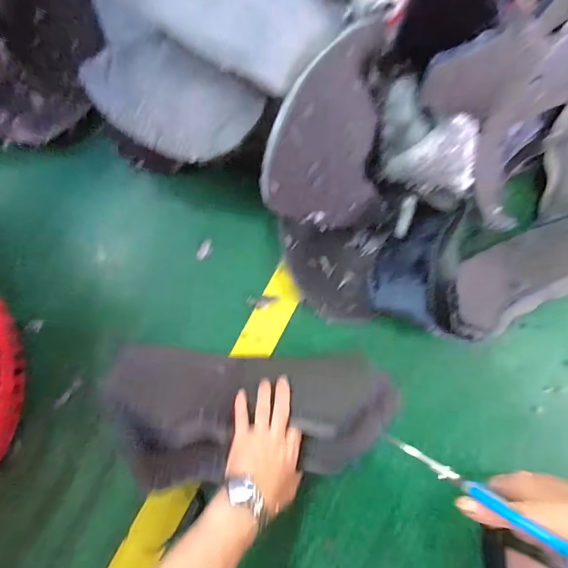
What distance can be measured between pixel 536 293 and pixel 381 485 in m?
0.330

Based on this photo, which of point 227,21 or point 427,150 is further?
point 427,150

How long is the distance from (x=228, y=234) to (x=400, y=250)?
22.8 cm

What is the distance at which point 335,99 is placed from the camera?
15.36 inches

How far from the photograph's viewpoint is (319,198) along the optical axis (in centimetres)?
46.1

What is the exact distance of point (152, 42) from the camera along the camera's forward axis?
1.231 feet

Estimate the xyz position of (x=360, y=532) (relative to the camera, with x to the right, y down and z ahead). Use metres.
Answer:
(0.095, 0.311, 0.471)

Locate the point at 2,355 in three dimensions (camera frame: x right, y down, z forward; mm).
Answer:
(-315, 80, 422)

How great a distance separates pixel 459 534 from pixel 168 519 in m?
0.361

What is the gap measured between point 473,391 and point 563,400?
123 millimetres

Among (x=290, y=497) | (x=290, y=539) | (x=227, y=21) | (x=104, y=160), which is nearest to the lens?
(x=227, y=21)

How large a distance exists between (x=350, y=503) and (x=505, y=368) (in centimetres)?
27.8

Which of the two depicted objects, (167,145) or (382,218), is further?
(382,218)

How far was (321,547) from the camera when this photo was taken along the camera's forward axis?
0.462 metres

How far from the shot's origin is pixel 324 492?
0.468 metres

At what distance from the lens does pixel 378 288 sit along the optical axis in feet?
1.580

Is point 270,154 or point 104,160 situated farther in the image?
point 104,160

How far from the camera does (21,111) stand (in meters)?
0.497

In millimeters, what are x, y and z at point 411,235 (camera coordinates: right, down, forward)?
(156, -59, 460)

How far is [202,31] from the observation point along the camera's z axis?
334mm

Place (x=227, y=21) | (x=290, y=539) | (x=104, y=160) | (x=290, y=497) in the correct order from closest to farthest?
(x=227, y=21), (x=290, y=497), (x=290, y=539), (x=104, y=160)

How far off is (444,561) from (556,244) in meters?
0.432

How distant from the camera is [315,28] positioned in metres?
0.377
